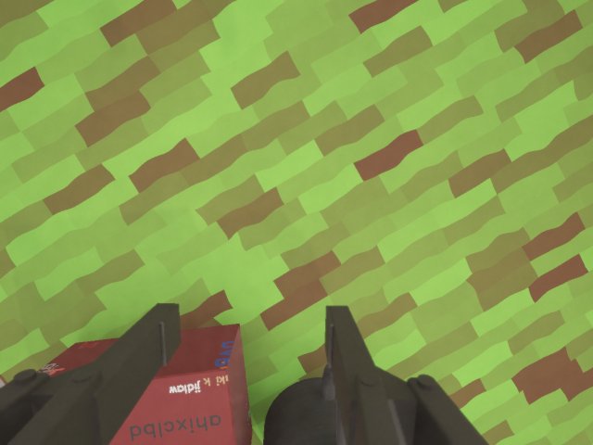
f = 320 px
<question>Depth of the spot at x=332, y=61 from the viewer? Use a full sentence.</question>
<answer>The range from the camera to the spot at x=332, y=61 is 22.9 centimetres.</answer>
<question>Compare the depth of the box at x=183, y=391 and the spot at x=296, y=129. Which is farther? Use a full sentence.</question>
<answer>Of the box at x=183, y=391 and the spot at x=296, y=129, the one with the larger depth is the spot at x=296, y=129.</answer>
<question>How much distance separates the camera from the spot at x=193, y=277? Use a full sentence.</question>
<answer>From where the picture was taken, the spot at x=193, y=277 is about 23.8 centimetres away.</answer>
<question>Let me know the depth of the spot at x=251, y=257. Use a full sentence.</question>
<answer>In this image, the depth of the spot at x=251, y=257 is roughly 23.9 centimetres.</answer>
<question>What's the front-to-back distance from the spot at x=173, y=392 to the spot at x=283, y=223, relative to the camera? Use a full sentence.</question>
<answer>From the camera, the spot at x=283, y=223 is more distant than the spot at x=173, y=392 by 5.9 centimetres.</answer>
